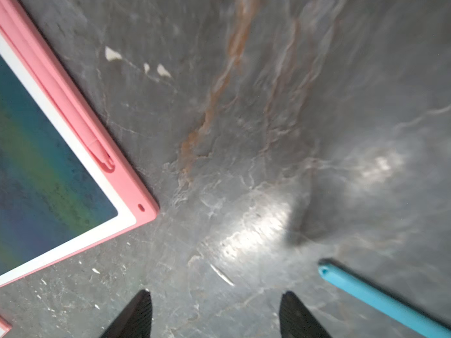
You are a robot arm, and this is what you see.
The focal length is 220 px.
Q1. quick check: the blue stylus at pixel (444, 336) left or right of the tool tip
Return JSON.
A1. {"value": "right"}

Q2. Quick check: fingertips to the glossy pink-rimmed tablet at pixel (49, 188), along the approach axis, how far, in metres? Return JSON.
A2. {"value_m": 0.060}

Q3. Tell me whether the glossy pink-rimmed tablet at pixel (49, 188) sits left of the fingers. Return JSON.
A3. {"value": true}

